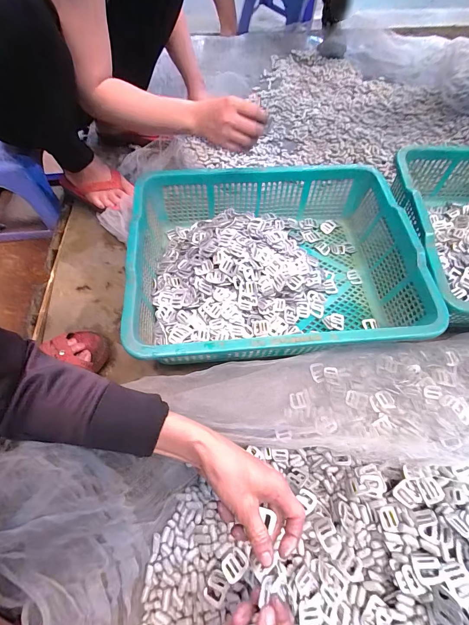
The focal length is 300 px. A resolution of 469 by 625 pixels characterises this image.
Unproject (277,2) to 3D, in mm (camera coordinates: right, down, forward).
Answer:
(215, -1562, 1500)

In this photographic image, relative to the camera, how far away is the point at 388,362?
1.672 ft

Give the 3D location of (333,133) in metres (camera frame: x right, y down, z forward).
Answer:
(0.284, -0.516, 0.856)

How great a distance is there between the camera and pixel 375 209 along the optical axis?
609 millimetres

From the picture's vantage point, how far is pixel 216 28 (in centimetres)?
165.1

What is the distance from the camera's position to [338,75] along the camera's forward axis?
108.6 cm

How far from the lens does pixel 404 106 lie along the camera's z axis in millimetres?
973

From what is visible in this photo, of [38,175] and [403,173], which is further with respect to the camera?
[38,175]

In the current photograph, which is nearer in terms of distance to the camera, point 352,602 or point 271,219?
point 352,602

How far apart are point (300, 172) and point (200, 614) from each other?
2.292ft

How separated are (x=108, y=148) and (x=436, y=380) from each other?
0.950 meters

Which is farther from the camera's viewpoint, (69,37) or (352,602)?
(69,37)

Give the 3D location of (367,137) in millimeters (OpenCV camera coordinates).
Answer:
(385, -508, 862)

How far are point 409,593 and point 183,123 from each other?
70.3 centimetres

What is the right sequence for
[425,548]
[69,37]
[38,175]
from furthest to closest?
[38,175] → [69,37] → [425,548]

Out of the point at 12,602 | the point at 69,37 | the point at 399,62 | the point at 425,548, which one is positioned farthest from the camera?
the point at 399,62

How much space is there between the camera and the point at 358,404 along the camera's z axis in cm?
47.0

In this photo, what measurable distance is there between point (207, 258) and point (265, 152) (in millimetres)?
471

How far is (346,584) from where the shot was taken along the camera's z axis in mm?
351

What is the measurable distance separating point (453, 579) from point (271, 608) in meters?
0.193

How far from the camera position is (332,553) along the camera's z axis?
0.364 m

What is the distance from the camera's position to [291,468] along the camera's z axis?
438mm

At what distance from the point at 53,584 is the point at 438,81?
61.00 inches
